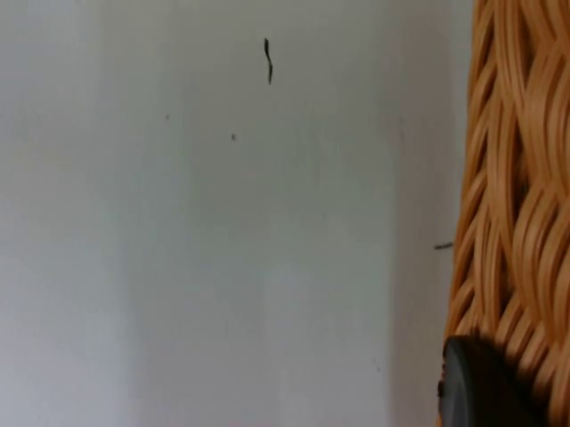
Of point [42, 34] and point [398, 22], nearest the camera position is point [42, 34].
The photo places point [230, 282] at a depth of 19.1 centimetres.
The camera depth at point [274, 273] is 19.6 centimetres.
From the lens, point [112, 234] is about 17.5 centimetres away.
The camera is separated from point [311, 21] by 18.4 centimetres.
In the real scene, point [311, 21] and point [42, 34] are separated by 8.3 centimetres, point to point.
Point [94, 204] is at a depth of 17.2 centimetres.
A string stretched from point [94, 204] to point [230, 282] would measure 5.2 centimetres.
